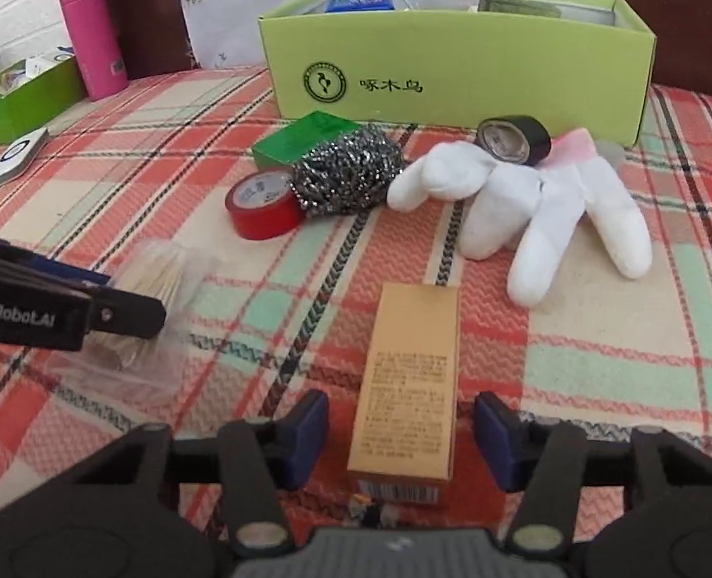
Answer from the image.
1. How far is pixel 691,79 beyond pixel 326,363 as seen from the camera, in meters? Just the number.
0.173
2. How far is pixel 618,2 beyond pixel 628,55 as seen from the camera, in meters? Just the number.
0.073
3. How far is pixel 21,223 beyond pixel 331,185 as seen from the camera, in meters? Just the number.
0.086
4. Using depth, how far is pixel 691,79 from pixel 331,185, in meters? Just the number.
0.418
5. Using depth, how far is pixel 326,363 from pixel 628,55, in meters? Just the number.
0.259
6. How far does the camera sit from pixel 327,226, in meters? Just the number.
0.255
